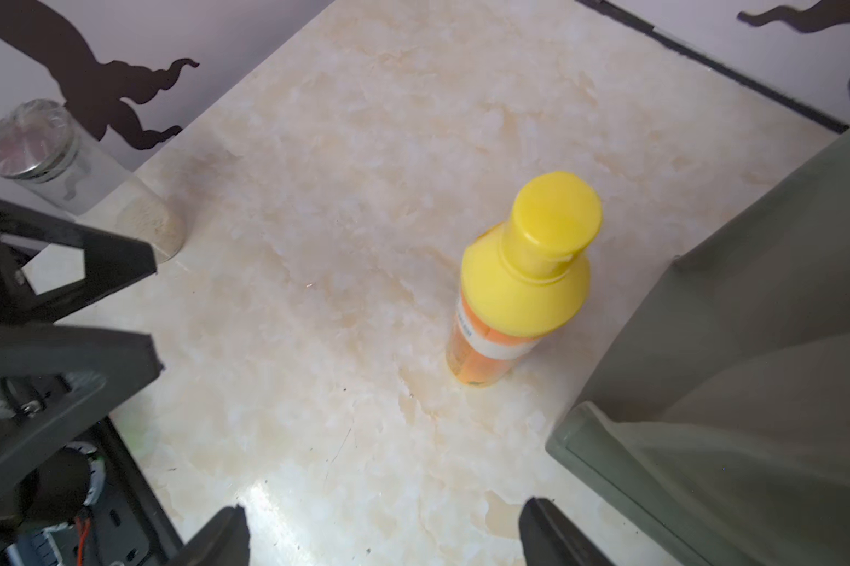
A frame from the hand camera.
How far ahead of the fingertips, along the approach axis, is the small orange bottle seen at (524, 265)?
6.5cm.
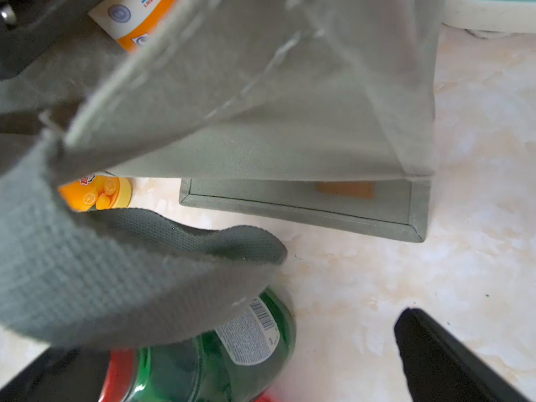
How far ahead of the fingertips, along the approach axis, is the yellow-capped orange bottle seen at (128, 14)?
12.2cm.
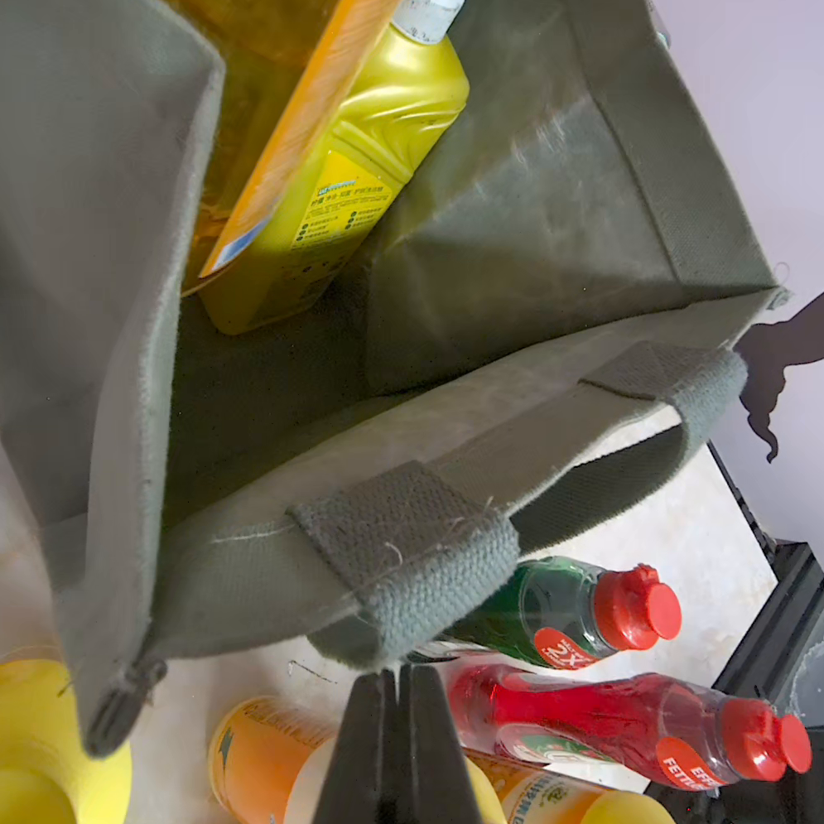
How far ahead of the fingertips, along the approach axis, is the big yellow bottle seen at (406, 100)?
20.3cm.
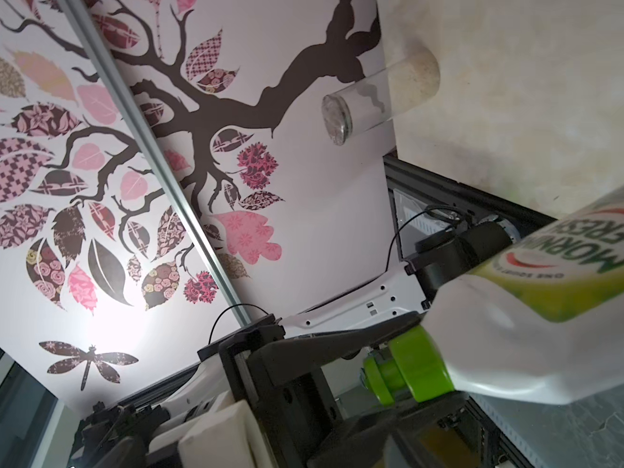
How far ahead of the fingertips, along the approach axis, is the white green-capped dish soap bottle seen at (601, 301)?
3.0cm.
